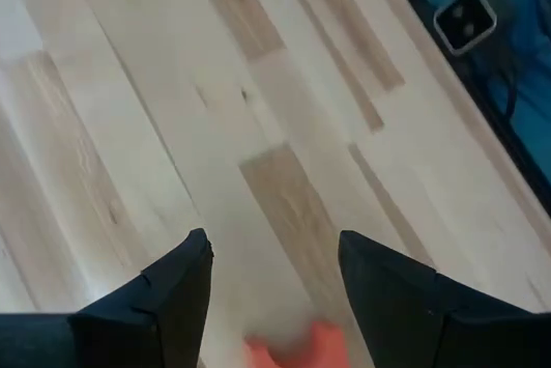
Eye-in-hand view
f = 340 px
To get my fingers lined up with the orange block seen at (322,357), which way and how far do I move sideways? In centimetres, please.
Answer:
Right by 4.0 cm
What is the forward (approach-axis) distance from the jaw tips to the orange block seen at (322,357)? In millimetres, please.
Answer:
68 mm
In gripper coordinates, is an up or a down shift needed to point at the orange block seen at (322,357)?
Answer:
Down
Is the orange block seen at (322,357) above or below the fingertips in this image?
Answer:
Below
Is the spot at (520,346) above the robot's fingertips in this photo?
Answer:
No
